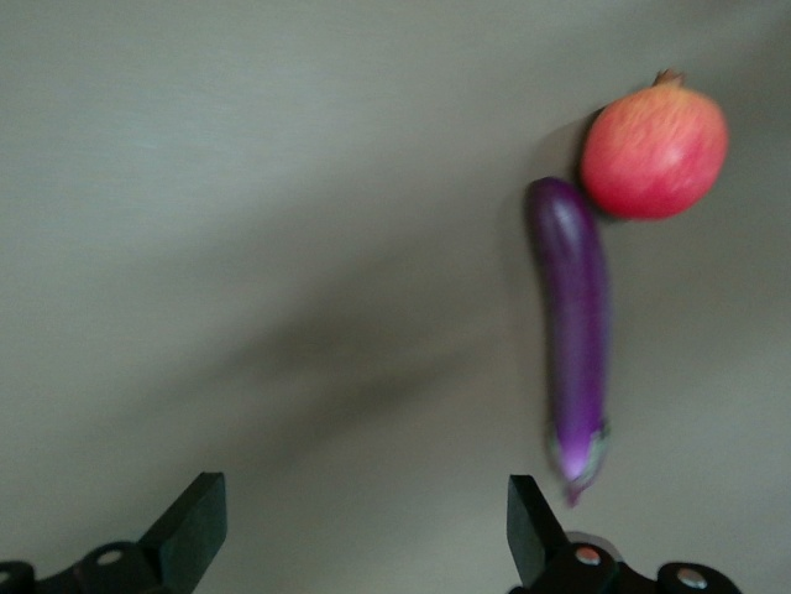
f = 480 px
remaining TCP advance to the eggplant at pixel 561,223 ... 13.8 cm
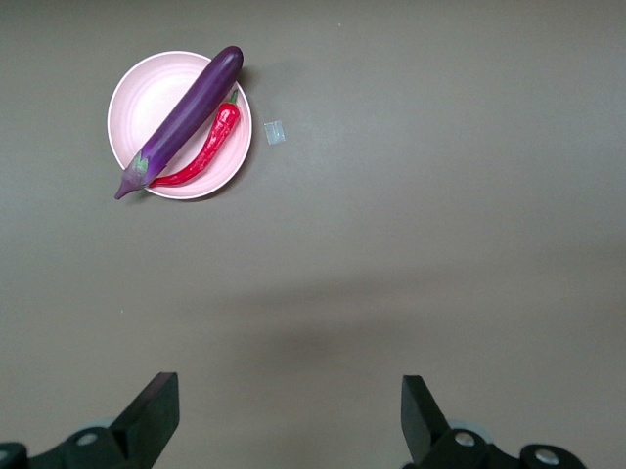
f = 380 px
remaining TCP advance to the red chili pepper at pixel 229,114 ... 36.7 cm
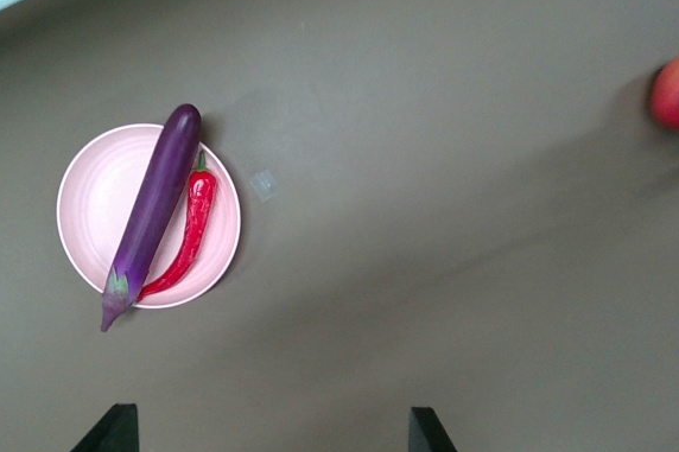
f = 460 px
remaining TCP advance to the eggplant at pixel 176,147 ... 29.8 cm
